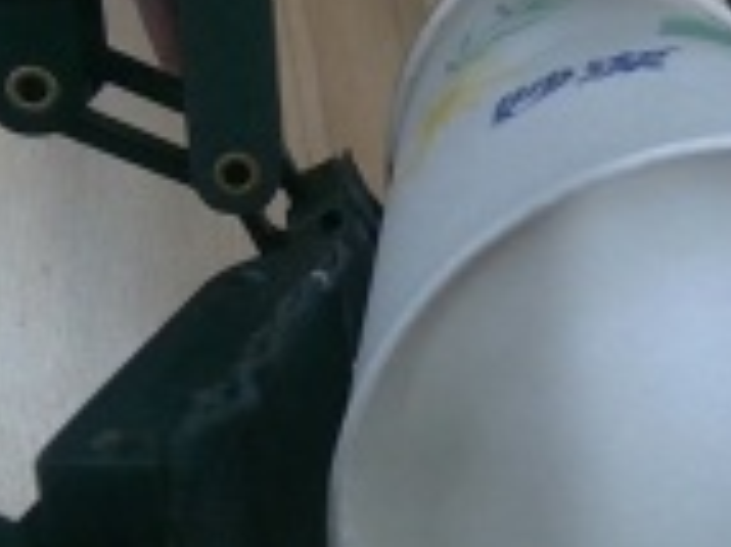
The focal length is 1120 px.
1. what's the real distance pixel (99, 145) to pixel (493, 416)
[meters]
0.061 meters
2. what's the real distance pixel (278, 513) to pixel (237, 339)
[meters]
0.013 meters
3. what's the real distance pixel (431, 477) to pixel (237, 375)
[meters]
0.025 meters
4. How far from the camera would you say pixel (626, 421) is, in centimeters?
9.2 centimeters
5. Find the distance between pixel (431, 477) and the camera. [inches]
3.9 inches
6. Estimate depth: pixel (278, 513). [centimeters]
8.3 centimeters
